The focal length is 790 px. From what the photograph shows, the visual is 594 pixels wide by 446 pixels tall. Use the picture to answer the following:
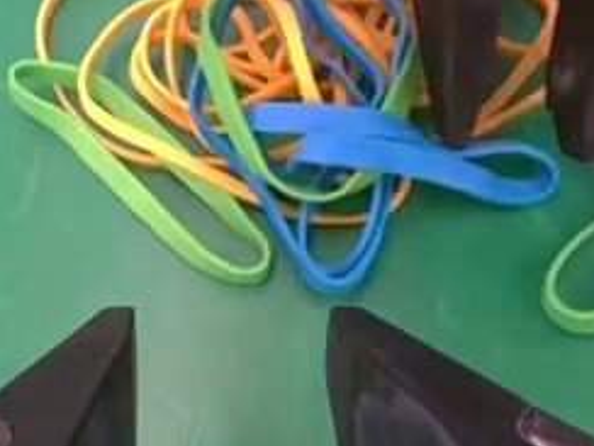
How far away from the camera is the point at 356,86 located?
0.575 ft

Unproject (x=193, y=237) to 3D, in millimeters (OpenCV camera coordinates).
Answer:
(-24, 3, 176)

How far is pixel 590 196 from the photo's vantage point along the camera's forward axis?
18.1cm

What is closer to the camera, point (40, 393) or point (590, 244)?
point (40, 393)

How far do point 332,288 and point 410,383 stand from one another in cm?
8.2

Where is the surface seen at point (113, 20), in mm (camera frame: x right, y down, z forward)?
(-46, -51, 194)

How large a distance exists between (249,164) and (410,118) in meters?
0.039

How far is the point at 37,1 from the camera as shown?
0.681 ft

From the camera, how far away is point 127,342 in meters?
0.092

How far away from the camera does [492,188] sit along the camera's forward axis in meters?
0.172

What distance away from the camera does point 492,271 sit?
173mm

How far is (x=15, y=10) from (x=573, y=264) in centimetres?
15.2

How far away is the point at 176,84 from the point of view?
0.186 meters

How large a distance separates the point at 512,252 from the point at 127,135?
0.086 metres

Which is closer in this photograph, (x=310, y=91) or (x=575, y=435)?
(x=575, y=435)

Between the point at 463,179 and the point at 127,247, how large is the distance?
7.3 cm

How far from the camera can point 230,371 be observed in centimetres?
16.3

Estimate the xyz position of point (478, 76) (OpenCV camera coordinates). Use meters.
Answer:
(0.035, -0.029, 0.163)

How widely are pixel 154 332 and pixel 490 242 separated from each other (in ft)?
0.241

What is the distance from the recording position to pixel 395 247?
0.576 ft
